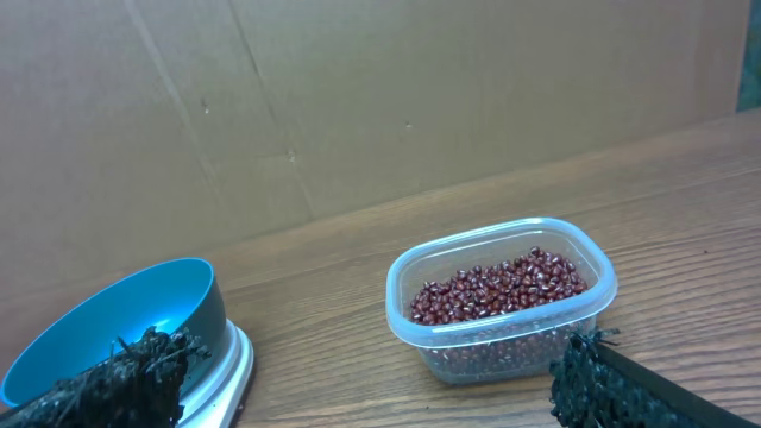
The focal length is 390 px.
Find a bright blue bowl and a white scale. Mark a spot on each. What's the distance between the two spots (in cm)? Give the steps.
Bright blue bowl: pixel (168, 296), depth ≈ 40.7 cm
White scale: pixel (209, 402), depth ≈ 31.8 cm
Offset across the image ≈ 10.7 cm
Depth offset = 40.7 - 31.8 = 8.9 cm
Total distance = sqrt(offset across the image^2 + depth offset^2) = sqrt(10.7^2 + 8.9^2) = 13.9 cm
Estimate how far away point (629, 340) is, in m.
0.284
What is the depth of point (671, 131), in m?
0.564
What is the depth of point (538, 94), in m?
0.565
